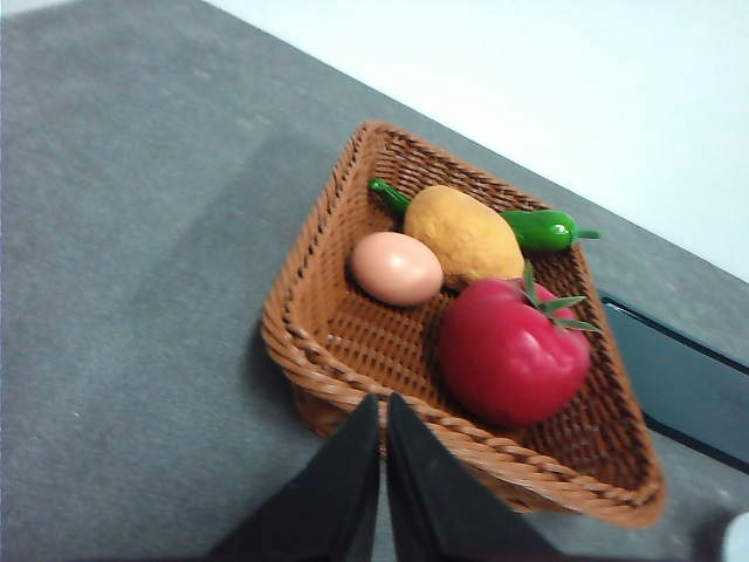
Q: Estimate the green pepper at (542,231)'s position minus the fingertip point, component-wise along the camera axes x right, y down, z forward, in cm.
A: 11.9, -6.8, 27.9
